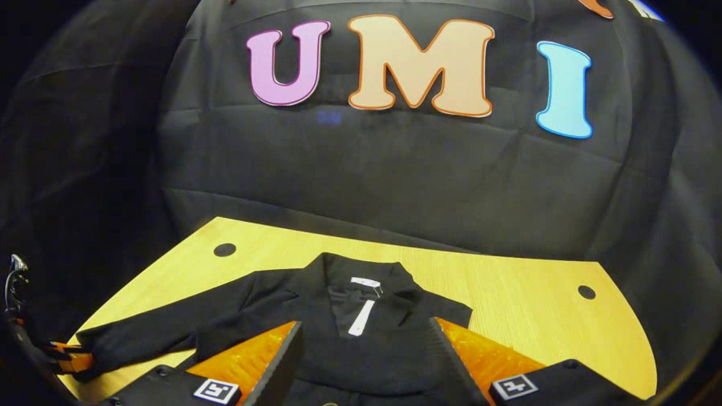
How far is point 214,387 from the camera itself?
57mm

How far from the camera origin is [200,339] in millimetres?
261

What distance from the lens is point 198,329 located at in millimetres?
283

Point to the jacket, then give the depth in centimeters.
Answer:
(366, 354), 29.5 centimeters

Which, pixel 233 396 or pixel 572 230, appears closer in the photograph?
pixel 233 396

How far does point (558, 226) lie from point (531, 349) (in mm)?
441

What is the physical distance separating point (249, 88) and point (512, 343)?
96.4cm

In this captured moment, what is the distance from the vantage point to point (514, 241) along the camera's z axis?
0.637 metres

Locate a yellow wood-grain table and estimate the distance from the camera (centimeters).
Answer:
(534, 297), 41.1 centimeters

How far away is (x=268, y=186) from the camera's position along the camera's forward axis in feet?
2.697

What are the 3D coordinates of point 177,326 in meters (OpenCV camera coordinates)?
(-0.283, 0.201, 0.286)

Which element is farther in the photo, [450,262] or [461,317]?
[450,262]

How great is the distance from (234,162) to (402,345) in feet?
2.638

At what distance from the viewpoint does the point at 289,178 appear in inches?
31.21

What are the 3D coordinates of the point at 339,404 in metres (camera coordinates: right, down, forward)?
(-0.025, 0.258, 0.215)

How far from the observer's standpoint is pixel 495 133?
0.576m

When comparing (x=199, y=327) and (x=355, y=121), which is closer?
(x=199, y=327)

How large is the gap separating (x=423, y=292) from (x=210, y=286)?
397 millimetres

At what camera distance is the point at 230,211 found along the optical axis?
35.26 inches
